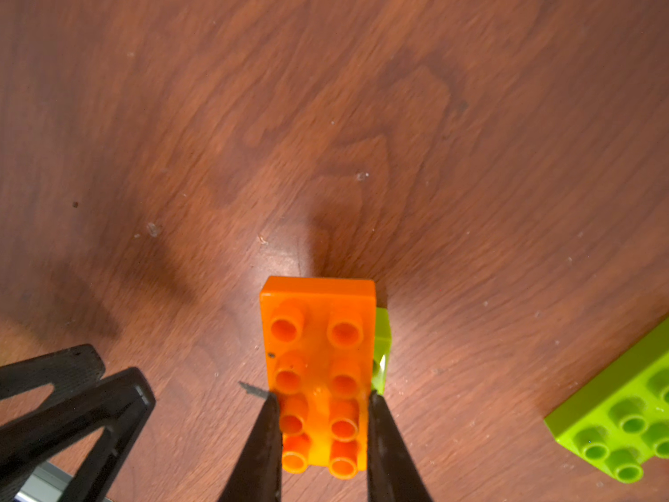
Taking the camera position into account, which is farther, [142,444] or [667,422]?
[142,444]

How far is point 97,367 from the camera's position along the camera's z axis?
13.6 centimetres

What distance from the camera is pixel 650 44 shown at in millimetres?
84

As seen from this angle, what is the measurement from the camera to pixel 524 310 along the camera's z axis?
11.4cm

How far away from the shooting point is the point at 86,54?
0.097 meters

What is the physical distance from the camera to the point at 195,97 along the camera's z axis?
3.87 inches

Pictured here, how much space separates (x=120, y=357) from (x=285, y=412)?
0.325ft

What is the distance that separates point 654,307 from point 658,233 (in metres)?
0.027

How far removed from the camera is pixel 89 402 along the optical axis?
90 mm

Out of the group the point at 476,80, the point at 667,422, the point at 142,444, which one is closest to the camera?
the point at 476,80

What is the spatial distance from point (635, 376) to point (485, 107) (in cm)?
10.4

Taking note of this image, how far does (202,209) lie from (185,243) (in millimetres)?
16

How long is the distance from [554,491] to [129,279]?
0.694ft

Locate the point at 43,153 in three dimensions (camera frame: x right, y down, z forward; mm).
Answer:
(-108, -34, 109)

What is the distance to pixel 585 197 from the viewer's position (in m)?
0.099

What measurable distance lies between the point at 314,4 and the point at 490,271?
100 millimetres

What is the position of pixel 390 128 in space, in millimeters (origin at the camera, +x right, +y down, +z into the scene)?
(18, -37, 97)

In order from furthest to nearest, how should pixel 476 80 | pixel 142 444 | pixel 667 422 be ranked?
pixel 142 444
pixel 667 422
pixel 476 80

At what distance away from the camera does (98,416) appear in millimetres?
91

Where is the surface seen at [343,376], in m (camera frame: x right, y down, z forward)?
(0.003, 0.035, 0.089)

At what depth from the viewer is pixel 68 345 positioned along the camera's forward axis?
0.139 meters

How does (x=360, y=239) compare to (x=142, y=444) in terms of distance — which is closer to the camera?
(x=360, y=239)

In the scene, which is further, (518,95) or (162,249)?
(162,249)
